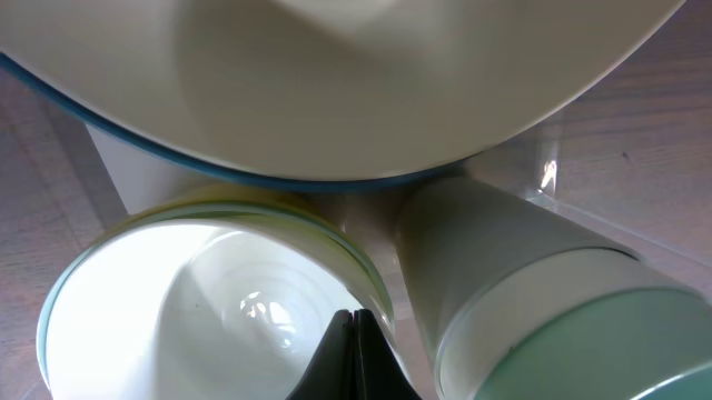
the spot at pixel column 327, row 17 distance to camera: 0.135 m
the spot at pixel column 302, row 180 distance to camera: 0.107 m
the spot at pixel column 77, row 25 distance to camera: 0.093 m
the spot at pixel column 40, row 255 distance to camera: 0.167 m
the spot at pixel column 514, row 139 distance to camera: 0.189 m
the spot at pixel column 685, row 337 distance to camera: 0.070 m
